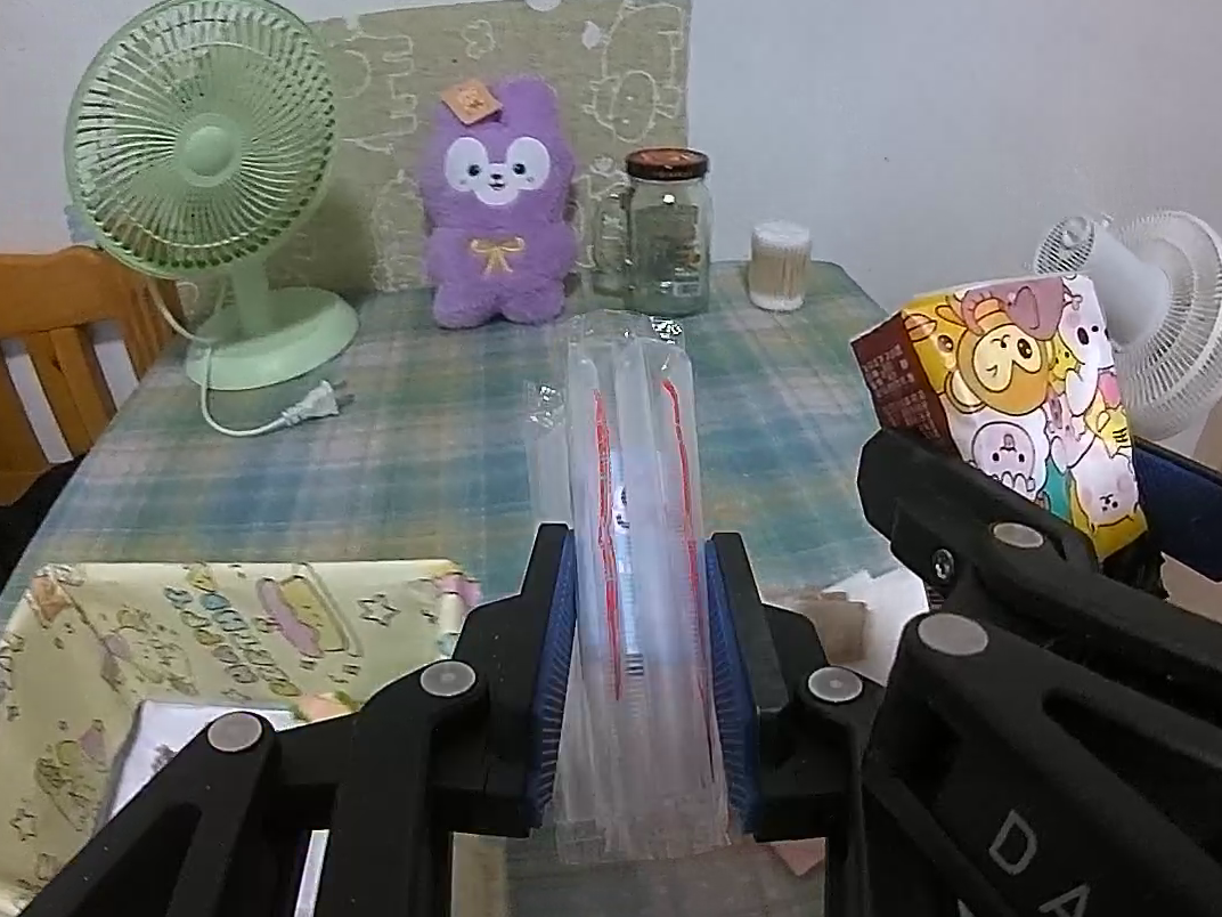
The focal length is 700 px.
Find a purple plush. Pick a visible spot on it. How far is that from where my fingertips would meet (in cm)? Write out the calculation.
Where the fingertips would meet: at (630, 549), depth ~ 13.1 cm
Purple plush: at (495, 178), depth ~ 58.2 cm
Forward = object depth - fingertip depth = 58.2 - 13.1 = 45.1 cm
Right of the fingertips ~ -11.7 cm
Down from the fingertips ~ -19.6 cm
Straight-line distance = sqrt(forward**2 + right**2 + down**2) = sqrt(45.1**2 + (-11.7)**2 + (-19.6)**2) = 50.5 cm
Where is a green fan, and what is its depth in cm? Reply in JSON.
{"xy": [203, 112], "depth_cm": 39.4}
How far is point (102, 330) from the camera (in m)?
0.64
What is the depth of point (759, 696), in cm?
7.4
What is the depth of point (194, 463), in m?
0.44
